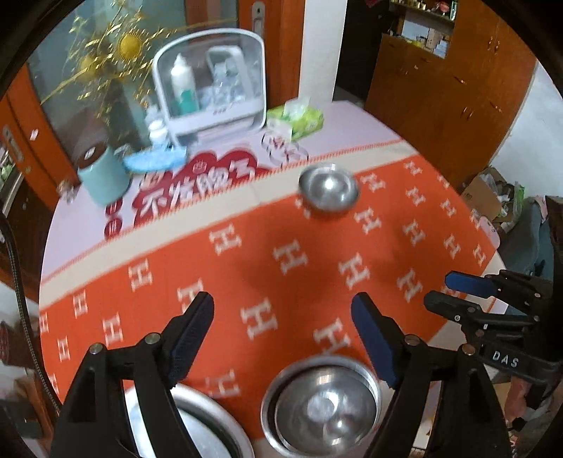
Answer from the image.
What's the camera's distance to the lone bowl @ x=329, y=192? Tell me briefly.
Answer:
39.2 centimetres from the camera.
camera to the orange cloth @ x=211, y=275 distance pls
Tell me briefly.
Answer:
Close to 33.5 centimetres.
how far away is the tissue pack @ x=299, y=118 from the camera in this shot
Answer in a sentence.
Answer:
It's roughly 49.5 centimetres from the lens.
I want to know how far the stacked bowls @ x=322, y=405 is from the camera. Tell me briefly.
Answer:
22.1 centimetres from the camera.
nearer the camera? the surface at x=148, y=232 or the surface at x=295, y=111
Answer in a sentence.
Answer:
The surface at x=148, y=232 is in front.
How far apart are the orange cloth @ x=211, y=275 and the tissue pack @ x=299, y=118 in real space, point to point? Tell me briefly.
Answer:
Approximately 43.2 centimetres.
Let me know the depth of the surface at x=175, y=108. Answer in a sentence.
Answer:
The camera is 39.3 centimetres from the surface at x=175, y=108.
